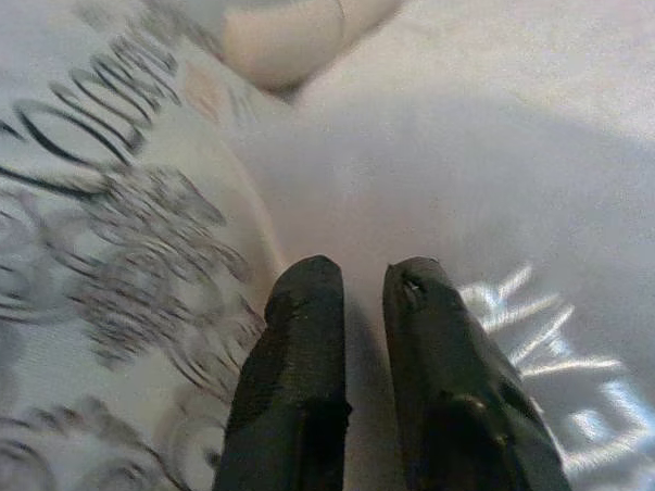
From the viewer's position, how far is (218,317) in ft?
0.632

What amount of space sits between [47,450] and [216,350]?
0.232 feet

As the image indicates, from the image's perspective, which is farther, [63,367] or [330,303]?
[63,367]

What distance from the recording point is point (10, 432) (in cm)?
11.4

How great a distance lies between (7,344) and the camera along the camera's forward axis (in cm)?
12.9

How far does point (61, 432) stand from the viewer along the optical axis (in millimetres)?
121

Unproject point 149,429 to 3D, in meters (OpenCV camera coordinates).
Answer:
(-0.055, 0.057, 0.138)

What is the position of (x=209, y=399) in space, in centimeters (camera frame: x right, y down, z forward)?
(-4.3, 5.6, 16.2)

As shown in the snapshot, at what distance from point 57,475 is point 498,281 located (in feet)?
0.397

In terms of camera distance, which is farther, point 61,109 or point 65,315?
point 61,109

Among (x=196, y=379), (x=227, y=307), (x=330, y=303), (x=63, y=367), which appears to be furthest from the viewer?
(x=227, y=307)

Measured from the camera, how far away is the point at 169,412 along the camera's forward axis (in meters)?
0.147

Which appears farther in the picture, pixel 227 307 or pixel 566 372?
pixel 227 307

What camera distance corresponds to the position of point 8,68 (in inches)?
9.21

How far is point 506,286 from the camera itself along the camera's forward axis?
4.19 inches

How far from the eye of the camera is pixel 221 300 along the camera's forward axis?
20.0cm

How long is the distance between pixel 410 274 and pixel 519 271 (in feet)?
0.133

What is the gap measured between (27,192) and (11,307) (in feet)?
0.200

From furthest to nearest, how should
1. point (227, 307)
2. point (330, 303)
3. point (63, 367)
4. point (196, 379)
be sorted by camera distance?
point (227, 307) > point (196, 379) > point (63, 367) > point (330, 303)

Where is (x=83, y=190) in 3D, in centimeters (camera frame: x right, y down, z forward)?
(-10.9, -2.4, 19.8)

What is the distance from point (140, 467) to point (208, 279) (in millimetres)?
89

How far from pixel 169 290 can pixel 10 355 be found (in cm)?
6.5

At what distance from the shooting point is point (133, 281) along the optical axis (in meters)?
0.177
